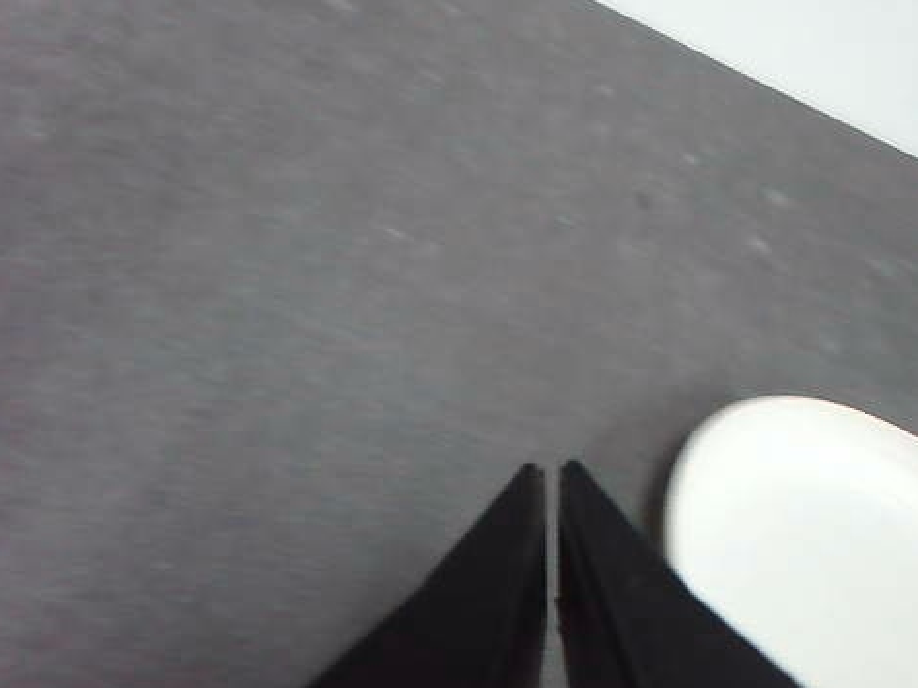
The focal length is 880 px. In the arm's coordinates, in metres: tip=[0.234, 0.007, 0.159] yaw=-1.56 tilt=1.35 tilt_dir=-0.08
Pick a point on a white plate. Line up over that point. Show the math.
White plate: at (847, 547)
Going straight down, the gripper lands: below the picture
Offset right in the picture ≈ 0.183 m
Offset up in the picture ≈ 0.148 m
Picture right, in the arm's axes = (cos(yaw), sin(yaw)) = (cos(-1.56), sin(-1.56)) = (0.011, -1.000)
Picture up, in the arm's axes = (-sin(yaw), cos(yaw)) = (1.000, 0.011)
Move = offset right × picture right + offset up × picture up = 0.183 × (0.011, -1.000) + 0.148 × (1.000, 0.011) = (0.150, -0.181) m
Target = tip + move = (0.234, 0.007) + (0.150, -0.181) = (0.384, -0.174) m
Length of the move = √(0.150² + (-0.181)²) = 0.235 m
Lined up already (within 0.02 m)? 0.235 ≥ 0.02, so no
